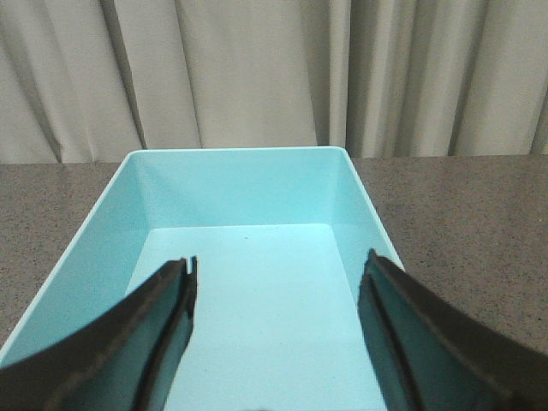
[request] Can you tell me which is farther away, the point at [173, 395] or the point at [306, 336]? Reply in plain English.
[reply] Probably the point at [306, 336].
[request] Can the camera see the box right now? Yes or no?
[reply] Yes.
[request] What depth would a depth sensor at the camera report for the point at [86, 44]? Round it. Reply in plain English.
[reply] Depth: 58 centimetres.
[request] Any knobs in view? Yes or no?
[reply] No.
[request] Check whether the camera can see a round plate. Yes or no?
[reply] No.
